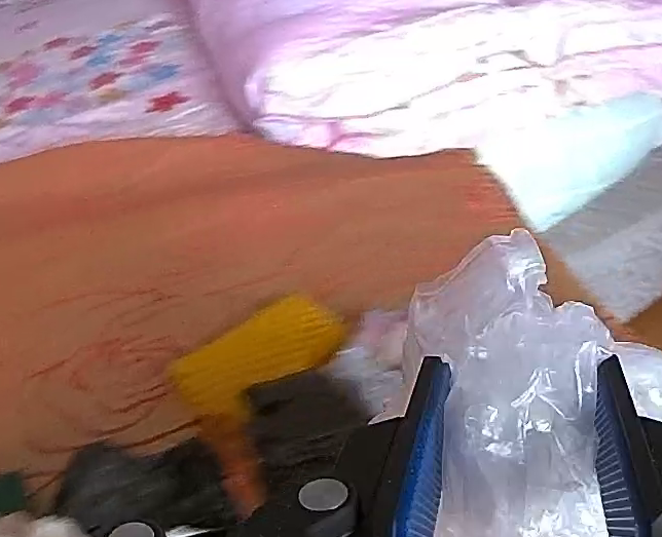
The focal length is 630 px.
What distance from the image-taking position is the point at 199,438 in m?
0.227

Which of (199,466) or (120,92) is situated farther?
(120,92)

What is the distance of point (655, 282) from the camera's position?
100.8cm

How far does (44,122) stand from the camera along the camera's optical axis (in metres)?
0.799

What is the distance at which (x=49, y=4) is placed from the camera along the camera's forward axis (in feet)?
4.028

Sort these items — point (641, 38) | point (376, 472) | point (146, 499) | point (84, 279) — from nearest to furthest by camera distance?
1. point (376, 472)
2. point (146, 499)
3. point (84, 279)
4. point (641, 38)

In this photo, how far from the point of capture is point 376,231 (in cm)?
37.8

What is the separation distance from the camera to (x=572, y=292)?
0.329 m

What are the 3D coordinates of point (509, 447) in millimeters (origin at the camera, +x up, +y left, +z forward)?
(-32, -30, 107)

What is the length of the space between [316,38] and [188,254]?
16.39 inches

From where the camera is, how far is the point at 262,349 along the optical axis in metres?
0.287

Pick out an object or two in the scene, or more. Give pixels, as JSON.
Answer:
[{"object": "crumpled clear plastic bag", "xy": [516, 496]}]

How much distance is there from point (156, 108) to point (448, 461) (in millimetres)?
781

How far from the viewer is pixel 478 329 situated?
0.124m

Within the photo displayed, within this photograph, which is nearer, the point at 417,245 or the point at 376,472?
the point at 376,472

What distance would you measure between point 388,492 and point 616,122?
3.048 ft

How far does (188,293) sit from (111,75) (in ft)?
2.227

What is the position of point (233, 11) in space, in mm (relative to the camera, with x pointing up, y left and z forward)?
(334, 145, 798)
